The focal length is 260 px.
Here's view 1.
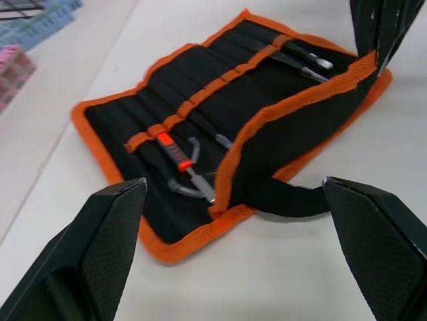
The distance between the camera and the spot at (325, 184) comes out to 0.101 m.
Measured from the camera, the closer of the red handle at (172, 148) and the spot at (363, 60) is the spot at (363, 60).
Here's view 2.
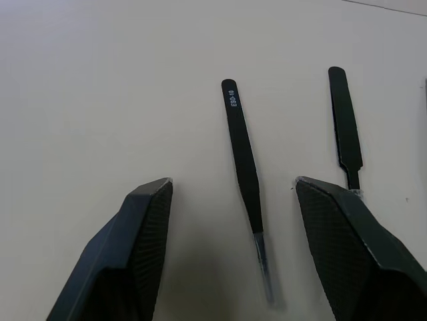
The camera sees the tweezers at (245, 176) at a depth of 0.111 m.
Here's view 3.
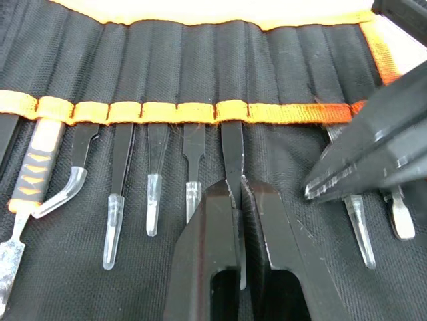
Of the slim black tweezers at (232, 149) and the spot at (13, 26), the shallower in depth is the slim black tweezers at (232, 149).
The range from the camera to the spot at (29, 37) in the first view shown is 0.379 m.
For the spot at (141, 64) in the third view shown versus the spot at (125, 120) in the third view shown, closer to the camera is the spot at (125, 120) in the third view shown.
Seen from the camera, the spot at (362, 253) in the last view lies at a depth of 0.093 m.
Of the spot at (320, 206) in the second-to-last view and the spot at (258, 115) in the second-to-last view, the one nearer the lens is the spot at (320, 206) in the second-to-last view.
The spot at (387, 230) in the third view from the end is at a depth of 0.066 m.
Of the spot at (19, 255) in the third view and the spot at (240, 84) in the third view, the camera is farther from the spot at (240, 84) in the third view.
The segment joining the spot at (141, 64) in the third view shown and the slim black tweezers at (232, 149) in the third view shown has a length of 0.067 m.
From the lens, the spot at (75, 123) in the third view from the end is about 0.233 m away.
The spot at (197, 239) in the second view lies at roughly 0.098 m from the camera.
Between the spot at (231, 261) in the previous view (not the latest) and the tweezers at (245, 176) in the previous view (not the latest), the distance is 0.035 m.
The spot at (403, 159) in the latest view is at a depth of 0.084 m.
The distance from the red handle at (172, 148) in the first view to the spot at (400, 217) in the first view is 0.152 m.
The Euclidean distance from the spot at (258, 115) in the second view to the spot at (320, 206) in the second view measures 0.066 m.
